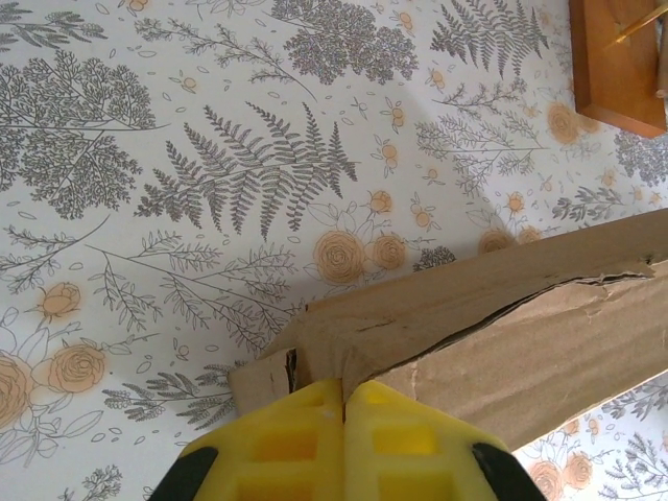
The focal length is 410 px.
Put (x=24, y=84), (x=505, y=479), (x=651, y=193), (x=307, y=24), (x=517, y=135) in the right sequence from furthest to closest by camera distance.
1. (x=651, y=193)
2. (x=517, y=135)
3. (x=307, y=24)
4. (x=24, y=84)
5. (x=505, y=479)

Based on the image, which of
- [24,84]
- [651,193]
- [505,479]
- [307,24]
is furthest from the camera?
[651,193]

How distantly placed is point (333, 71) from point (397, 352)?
28.5cm

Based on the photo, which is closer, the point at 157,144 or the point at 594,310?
the point at 594,310

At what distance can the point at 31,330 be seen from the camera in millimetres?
222

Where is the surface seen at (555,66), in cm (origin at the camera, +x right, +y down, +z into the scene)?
(23.2, -19.6, 42.7)

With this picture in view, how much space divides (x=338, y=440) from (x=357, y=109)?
0.978 ft

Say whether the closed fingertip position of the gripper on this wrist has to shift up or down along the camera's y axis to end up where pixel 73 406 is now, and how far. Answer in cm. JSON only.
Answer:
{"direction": "down", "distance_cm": 5.2}

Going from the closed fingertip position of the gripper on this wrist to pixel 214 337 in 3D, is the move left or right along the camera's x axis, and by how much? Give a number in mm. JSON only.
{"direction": "left", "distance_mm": 79}

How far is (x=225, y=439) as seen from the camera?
0.066 meters

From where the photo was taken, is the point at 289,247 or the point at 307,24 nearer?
the point at 289,247

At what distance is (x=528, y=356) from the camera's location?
4.95 inches

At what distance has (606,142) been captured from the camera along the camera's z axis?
0.436m

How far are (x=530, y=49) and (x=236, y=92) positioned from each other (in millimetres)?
316

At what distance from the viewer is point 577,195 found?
403mm

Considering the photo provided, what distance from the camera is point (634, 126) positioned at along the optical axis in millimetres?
444

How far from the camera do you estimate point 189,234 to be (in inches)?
10.28

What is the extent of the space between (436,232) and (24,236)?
0.279 m

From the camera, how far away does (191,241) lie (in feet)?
0.855

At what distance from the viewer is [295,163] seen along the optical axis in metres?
0.297

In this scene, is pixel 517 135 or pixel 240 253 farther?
pixel 517 135

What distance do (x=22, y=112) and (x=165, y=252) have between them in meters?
0.115

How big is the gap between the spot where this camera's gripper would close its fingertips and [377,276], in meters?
0.214

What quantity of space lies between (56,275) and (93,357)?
2.03 inches

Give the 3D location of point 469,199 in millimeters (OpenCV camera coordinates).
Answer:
(114, -44, 351)

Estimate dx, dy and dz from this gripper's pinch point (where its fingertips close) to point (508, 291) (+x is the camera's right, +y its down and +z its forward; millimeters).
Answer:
(51, -22, 31)

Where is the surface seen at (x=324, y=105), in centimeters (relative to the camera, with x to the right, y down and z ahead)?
(-1.0, -11.2, 31.4)
